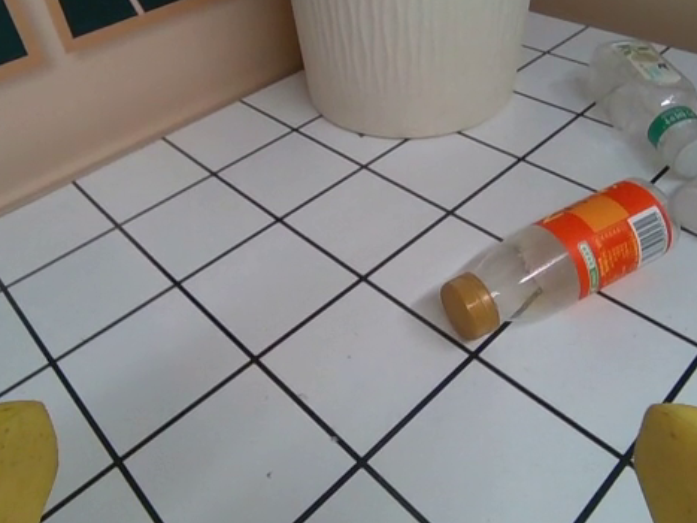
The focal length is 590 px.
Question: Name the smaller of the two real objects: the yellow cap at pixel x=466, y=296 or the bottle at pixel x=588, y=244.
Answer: the yellow cap

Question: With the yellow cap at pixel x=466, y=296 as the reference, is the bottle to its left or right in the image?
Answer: right

